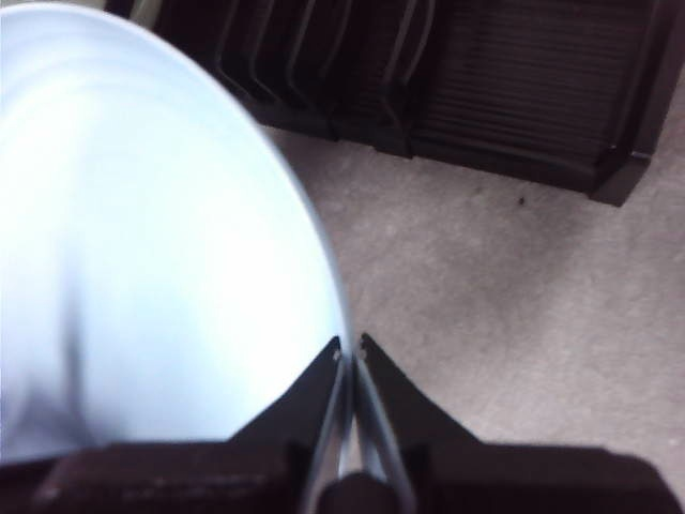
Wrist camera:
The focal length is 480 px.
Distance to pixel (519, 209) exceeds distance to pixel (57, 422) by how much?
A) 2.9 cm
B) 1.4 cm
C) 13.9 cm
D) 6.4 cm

D

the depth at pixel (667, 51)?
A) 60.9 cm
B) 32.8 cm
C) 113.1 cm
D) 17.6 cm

D

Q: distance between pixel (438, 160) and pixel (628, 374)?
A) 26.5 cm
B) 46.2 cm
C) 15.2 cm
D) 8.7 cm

C

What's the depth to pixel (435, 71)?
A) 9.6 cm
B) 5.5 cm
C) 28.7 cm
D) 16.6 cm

C

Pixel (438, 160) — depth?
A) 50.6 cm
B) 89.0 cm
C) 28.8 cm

C

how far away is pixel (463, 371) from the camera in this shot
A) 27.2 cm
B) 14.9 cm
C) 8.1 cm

A

